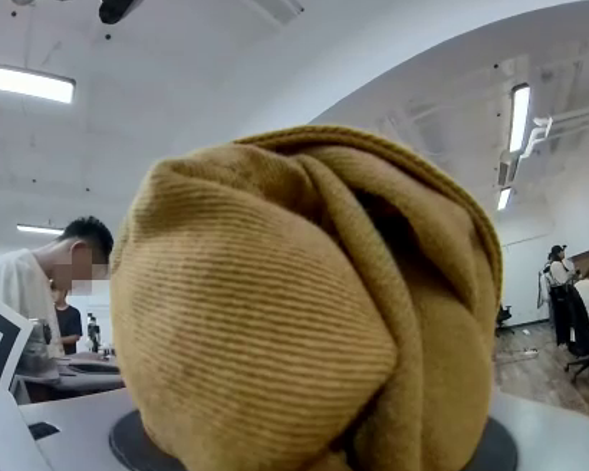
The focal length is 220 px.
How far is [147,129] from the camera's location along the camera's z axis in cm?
237.8

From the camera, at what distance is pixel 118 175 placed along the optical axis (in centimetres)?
292.6

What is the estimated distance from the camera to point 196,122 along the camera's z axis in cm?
245.8

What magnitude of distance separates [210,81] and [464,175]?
470.7cm

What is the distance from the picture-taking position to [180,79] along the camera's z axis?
1.909 meters

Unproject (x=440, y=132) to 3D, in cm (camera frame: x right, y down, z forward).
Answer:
(213.3, -159.5, 275.9)

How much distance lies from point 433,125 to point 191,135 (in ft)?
10.756

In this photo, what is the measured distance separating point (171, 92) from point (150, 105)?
319 millimetres

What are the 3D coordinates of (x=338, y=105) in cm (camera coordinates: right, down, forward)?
(19.6, -61.1, 94.3)

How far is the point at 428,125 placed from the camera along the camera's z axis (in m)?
2.659

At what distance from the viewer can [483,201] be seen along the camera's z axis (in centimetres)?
465.7

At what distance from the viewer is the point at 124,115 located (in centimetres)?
209.3

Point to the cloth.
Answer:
(305,328)

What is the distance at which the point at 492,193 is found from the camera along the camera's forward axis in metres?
4.246
